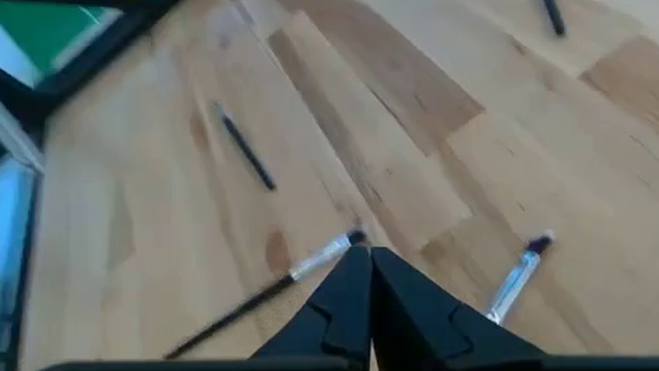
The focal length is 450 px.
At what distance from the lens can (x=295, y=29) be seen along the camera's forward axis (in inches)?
16.18

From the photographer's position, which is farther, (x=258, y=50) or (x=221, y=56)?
(x=221, y=56)

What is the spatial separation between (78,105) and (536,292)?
0.590 metres

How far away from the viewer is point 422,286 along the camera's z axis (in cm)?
8.2

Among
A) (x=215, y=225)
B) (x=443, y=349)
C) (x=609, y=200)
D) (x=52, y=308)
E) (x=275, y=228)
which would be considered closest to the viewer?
(x=443, y=349)

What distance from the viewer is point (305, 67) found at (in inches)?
14.71

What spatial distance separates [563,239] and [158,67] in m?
0.464

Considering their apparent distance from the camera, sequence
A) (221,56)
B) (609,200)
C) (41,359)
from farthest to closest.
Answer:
(221,56) > (41,359) > (609,200)

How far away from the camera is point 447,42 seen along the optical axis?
0.305 meters

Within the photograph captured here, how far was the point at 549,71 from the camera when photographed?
0.252m

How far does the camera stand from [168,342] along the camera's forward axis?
29.8 centimetres

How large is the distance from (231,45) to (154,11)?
19.6cm

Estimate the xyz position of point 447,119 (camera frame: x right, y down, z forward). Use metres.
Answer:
(0.071, -0.040, 0.272)

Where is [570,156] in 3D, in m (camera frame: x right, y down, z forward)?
(0.118, -0.014, 0.222)

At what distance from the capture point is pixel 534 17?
0.909 ft

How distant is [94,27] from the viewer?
659 mm

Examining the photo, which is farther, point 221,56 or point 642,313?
point 221,56

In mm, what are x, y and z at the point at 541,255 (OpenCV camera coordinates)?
(96, 32, 206)

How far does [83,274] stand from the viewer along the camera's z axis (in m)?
0.388

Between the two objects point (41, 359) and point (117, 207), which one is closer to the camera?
point (41, 359)

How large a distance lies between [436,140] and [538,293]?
106mm

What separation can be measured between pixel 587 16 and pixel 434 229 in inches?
5.99

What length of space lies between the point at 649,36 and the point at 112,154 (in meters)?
0.461
